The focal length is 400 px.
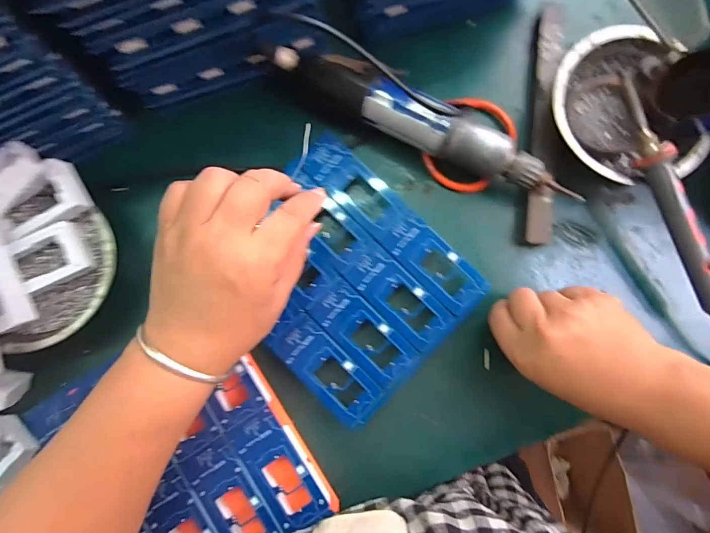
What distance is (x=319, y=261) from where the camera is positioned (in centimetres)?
32.7

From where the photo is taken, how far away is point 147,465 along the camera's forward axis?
236mm

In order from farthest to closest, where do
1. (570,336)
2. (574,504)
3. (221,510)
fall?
(574,504), (221,510), (570,336)

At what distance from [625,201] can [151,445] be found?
1.351 feet

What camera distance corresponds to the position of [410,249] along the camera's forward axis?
0.331 metres

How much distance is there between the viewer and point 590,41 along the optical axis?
1.058 feet

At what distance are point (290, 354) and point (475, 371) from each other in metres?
0.155

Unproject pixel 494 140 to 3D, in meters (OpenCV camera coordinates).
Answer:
(0.110, -0.100, 0.312)

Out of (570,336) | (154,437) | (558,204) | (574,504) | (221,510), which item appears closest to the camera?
(154,437)

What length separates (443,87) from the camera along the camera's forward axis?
358mm

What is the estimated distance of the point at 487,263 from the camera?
0.347 meters

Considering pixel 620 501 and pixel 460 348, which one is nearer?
pixel 460 348

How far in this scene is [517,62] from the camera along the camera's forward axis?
0.378 meters

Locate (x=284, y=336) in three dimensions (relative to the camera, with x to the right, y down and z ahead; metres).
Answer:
(-0.057, 0.057, 0.322)

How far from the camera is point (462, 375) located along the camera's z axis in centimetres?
33.4

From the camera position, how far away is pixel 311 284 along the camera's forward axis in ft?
1.068

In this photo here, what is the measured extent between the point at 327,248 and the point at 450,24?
0.229 meters

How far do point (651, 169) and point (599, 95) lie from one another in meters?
0.082

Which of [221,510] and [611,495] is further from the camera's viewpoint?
[611,495]

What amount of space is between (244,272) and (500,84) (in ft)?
1.009

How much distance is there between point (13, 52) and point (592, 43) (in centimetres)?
41.3

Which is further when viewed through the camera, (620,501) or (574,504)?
(574,504)

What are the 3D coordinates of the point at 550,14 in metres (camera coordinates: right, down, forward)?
(0.174, -0.225, 0.353)
